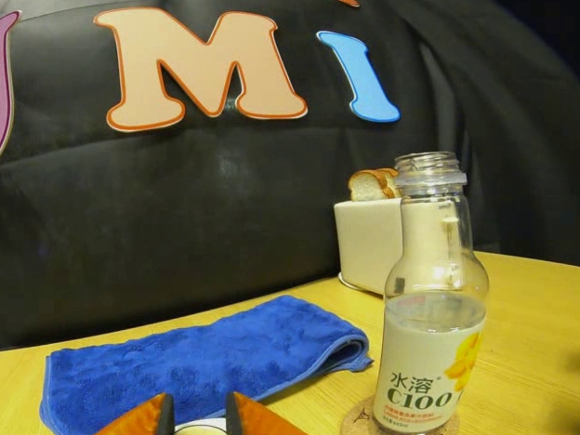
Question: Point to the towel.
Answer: <196, 360>

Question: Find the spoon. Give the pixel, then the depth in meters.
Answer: I don't see any spoon in this image.

